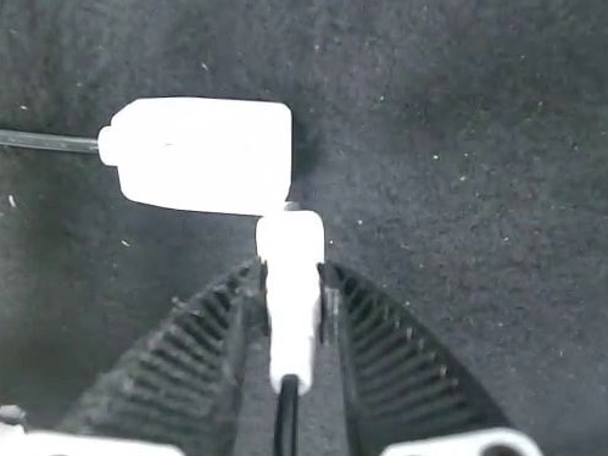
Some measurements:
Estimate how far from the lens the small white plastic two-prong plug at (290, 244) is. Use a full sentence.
From where the picture was taken, the small white plastic two-prong plug at (290, 244) is about 12.4 cm away.
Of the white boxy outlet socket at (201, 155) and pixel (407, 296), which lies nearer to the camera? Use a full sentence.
Of the two, the white boxy outlet socket at (201, 155) and pixel (407, 296), the one nearest the camera is the white boxy outlet socket at (201, 155).
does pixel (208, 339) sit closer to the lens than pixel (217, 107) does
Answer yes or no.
yes
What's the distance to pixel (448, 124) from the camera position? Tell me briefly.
The distance between the lens and pixel (448, 124) is 16.1 cm.
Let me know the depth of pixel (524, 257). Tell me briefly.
From the lens, pixel (524, 257) is about 18.1 cm away.
